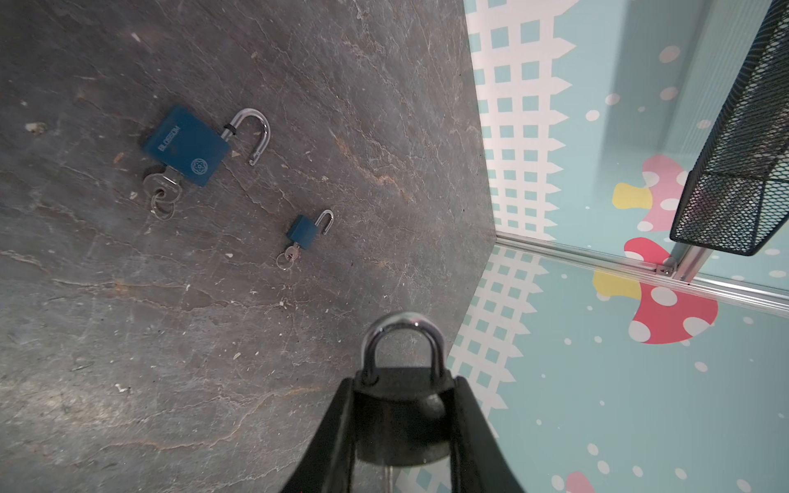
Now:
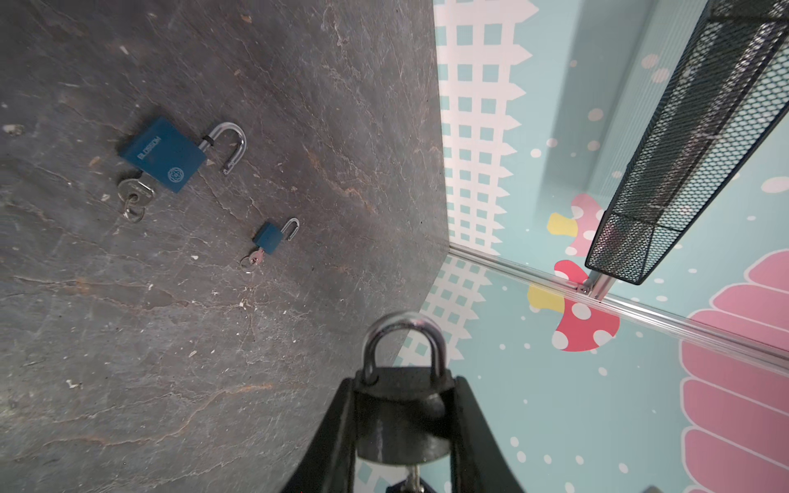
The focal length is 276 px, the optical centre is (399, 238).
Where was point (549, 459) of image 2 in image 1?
[639, 471]
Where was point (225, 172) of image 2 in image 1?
[252, 163]
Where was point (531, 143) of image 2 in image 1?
[586, 104]
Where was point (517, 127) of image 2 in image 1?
[566, 89]
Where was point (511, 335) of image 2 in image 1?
[576, 328]
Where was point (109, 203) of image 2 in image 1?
[137, 201]
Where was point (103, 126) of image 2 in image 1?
[124, 120]
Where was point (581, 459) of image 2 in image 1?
[681, 472]
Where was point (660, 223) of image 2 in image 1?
[772, 176]
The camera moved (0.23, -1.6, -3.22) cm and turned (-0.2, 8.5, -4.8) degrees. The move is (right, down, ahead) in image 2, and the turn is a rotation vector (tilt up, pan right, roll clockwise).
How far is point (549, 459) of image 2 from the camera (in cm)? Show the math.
Match in image 1: (639, 471)
Lens distortion: small, but non-square pixels can throw off triangulation
Estimated depth: about 60.4 cm
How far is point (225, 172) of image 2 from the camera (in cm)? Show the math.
Match in image 1: (252, 163)
Lens distortion: small
Corrected for the turn = (252, 163) rotated by (0.2, -8.5, 4.8) degrees = (202, 140)
Shift in y = 140 - 172 = -32 px
Pixels from centre = 140 - 238 = -98 px
Depth = (focal length * move down - pixels from centre * move ahead) / shift = (276 * (-1.6) - (-98) * (-3.22)) / (-32) = (-441.6 - 315.56) / (-32) = -757.16 / (-32) = 23.7 cm
